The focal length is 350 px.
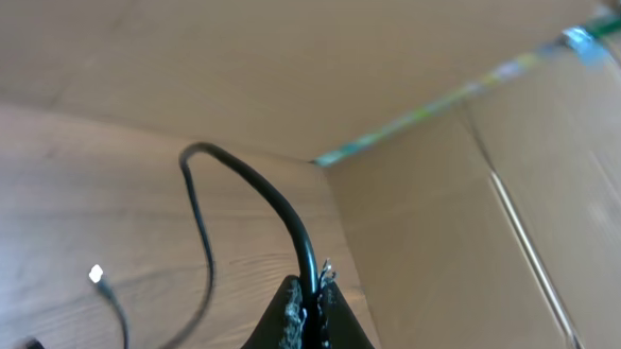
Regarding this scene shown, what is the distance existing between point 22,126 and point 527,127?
953 millimetres

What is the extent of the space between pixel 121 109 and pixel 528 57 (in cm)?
88.6

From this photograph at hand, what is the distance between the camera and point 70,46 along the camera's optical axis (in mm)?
424

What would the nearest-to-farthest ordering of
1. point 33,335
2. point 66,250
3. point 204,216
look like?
point 33,335
point 66,250
point 204,216

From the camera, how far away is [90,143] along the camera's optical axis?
52.8 cm

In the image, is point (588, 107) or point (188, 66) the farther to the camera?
point (588, 107)

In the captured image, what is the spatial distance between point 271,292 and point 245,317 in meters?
0.088

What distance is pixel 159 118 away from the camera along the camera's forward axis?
614 millimetres

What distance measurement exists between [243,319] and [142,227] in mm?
240

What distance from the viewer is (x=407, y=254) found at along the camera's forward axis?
0.930 metres

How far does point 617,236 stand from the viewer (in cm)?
69.4

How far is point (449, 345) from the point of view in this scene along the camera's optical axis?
0.848 m

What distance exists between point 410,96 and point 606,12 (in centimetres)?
43.8

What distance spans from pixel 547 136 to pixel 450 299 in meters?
0.452

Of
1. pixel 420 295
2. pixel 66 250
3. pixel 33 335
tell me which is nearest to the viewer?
pixel 33 335

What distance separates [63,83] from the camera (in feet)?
1.556

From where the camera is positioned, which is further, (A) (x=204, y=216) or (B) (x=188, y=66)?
(A) (x=204, y=216)

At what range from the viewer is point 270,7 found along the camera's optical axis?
462 millimetres

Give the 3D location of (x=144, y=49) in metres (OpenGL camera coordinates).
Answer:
(-0.223, 0.169, -0.464)

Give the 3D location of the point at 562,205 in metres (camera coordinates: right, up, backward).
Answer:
(0.557, -0.068, -0.747)

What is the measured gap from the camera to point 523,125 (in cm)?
79.6

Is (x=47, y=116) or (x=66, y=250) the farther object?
(x=47, y=116)

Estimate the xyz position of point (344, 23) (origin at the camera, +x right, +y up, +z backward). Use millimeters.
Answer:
(53, 234, -532)
